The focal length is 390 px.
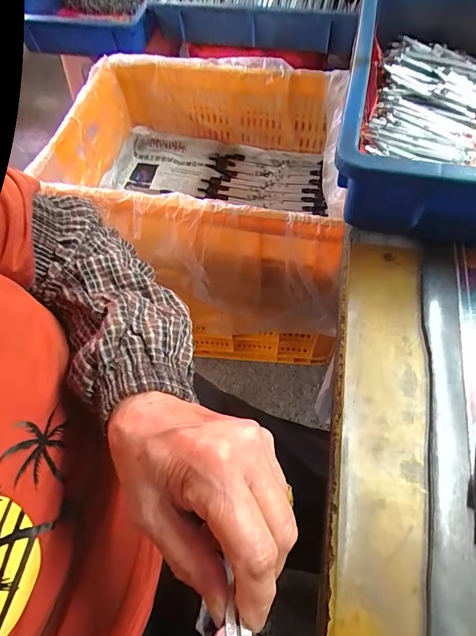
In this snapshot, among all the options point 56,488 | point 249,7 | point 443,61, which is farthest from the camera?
point 249,7

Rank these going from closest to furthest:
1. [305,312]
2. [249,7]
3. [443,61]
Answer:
[443,61] < [305,312] < [249,7]

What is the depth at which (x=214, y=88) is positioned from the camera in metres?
0.70

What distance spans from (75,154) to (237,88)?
308mm

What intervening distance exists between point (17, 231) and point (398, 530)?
30.5cm

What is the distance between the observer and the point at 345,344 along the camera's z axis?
28.0cm

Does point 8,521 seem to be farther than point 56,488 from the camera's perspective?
No

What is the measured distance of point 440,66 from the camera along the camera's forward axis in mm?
380

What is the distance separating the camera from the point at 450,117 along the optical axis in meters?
0.37

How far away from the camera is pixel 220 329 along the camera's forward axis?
0.71m

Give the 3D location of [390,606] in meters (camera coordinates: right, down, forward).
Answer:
(0.080, 0.150, 0.202)

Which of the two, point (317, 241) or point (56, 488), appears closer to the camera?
point (56, 488)

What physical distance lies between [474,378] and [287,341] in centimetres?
61.3

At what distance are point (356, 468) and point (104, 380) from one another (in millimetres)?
159

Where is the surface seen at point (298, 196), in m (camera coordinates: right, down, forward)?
(0.114, -0.231, 0.736)

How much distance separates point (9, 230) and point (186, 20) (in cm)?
74.1

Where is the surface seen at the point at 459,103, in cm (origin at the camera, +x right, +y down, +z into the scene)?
(21.0, -20.3, 36.6)

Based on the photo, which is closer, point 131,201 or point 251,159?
point 131,201

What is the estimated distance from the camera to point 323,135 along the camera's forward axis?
0.72 m

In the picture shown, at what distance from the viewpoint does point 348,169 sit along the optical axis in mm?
266

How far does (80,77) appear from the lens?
3.137 feet

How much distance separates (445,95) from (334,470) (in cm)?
35.9

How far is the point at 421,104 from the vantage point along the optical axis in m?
0.38
